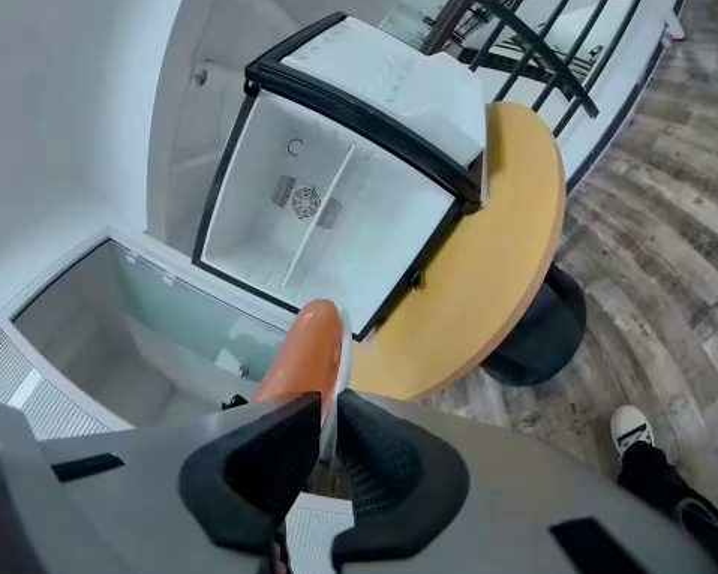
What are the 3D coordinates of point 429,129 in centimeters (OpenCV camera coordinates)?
(12.5, -26.5, 33.4)

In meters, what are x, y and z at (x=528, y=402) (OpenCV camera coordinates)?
(0.695, 0.466, 0.768)

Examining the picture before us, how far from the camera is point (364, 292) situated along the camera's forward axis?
62.2cm

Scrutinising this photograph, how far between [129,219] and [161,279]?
1.728 ft

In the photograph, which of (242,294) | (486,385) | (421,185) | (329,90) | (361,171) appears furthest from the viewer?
(242,294)

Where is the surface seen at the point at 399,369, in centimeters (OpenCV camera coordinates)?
(8.2, 16.3, 43.5)

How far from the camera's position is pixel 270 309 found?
1.46 m

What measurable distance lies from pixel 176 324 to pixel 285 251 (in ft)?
5.39

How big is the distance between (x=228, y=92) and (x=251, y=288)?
130.57 inches

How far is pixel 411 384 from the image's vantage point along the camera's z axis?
38.4 cm

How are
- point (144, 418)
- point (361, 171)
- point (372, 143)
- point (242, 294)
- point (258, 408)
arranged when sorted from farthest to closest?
point (144, 418)
point (242, 294)
point (361, 171)
point (372, 143)
point (258, 408)

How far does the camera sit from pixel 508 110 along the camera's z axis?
0.41 meters

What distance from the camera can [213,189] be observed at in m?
0.38

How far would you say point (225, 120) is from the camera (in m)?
2.30

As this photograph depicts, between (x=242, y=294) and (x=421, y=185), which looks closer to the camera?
(x=421, y=185)

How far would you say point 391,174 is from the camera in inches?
23.19

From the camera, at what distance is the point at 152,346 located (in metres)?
1.76

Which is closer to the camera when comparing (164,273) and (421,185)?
(421,185)

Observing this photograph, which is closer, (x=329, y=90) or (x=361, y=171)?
(x=329, y=90)

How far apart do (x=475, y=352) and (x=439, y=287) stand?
0.17m

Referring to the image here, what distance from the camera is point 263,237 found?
64.6 cm

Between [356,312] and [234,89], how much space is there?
3.47 metres

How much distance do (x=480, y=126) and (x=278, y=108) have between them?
1.280 ft
